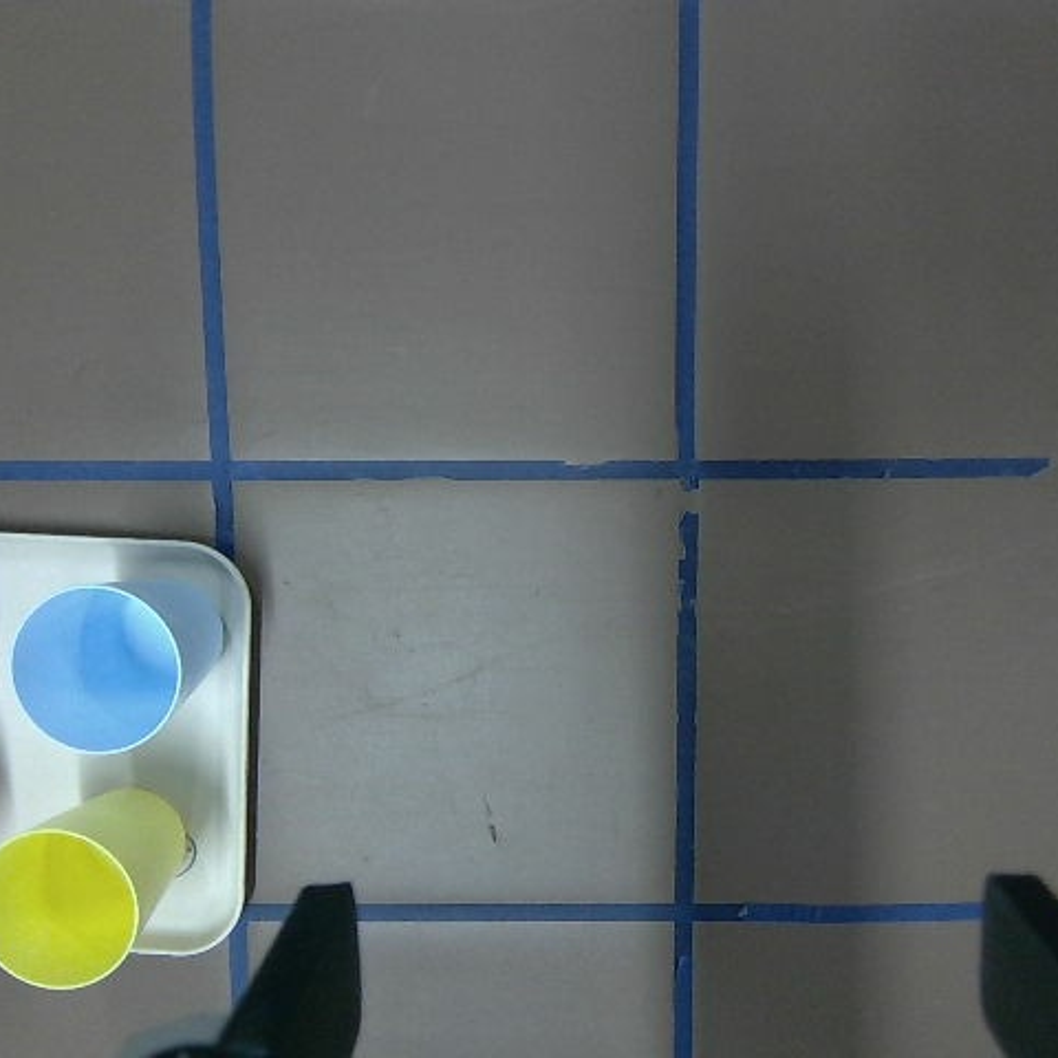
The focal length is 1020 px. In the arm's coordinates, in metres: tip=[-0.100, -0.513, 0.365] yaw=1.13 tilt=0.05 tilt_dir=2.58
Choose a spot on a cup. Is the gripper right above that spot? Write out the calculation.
Cup: pixel (106, 655)
Going straight down, the gripper lands at: (612, 595)
Offset right in the image ~ -0.250 m
Offset up in the image ~ -0.023 m
Image right, in the arm's axes = (cos(yaw), sin(yaw)) = (cos(1.13), sin(1.13)) = (0.427, 0.904)
Image up, in the arm's axes = (-sin(yaw), cos(yaw)) = (-0.904, 0.427)
Move = offset right * image right + offset up * image up = -0.250 * (0.427, 0.904) + (-0.023) * (-0.904, 0.427) = (-0.086, -0.236) m
Target = tip + move = (-0.100, -0.513) + (-0.086, -0.236) = (-0.186, -0.749) m
Length of the move = sqrt((-0.086)**2 + (-0.236)**2) = 0.251 m
Lined up (within 0.02 m)? 0.251 >= 0.02, so no
